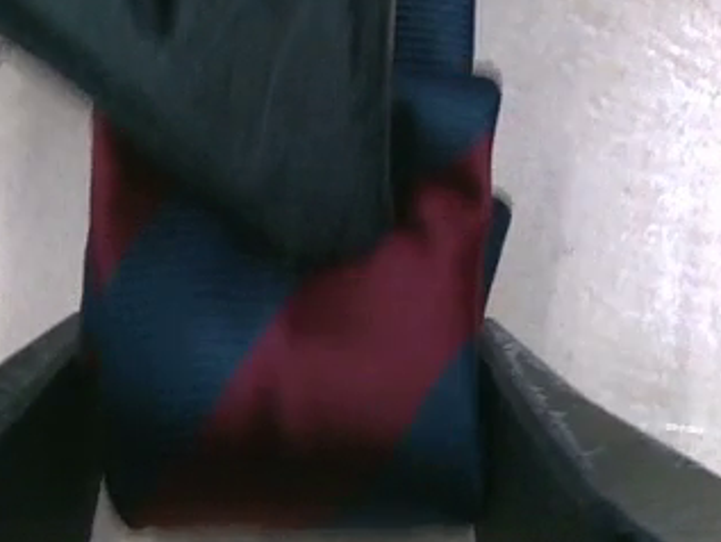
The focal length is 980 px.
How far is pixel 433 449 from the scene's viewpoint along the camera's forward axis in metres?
0.12

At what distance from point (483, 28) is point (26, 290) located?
84 mm

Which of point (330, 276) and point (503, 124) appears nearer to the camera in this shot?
point (330, 276)

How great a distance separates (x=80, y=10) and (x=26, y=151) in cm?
6.9

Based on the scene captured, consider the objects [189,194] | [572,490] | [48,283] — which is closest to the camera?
[572,490]

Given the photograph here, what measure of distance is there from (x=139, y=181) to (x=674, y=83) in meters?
0.09

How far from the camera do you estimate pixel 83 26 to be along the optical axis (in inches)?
3.64

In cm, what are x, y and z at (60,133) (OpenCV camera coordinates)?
(-4.8, -2.2, 15.5)

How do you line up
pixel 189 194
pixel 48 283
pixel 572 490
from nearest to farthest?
pixel 572 490, pixel 189 194, pixel 48 283

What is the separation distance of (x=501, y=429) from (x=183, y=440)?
0.124 feet

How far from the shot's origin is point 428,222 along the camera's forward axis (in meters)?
0.12

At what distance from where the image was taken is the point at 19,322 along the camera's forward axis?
156mm

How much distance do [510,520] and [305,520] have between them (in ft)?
0.09

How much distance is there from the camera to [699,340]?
158 mm

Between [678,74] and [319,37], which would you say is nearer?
[319,37]

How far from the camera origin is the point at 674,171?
0.517 feet

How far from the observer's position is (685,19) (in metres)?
0.16

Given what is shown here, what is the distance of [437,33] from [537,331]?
0.05m

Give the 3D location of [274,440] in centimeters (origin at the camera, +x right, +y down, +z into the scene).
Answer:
(-1.0, 2.0, 11.8)

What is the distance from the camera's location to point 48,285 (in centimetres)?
15.6

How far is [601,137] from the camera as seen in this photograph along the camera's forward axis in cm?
15.7

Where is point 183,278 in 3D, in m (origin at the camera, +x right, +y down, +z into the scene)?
(-0.021, 0.001, 0.117)

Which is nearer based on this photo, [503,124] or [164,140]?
[164,140]
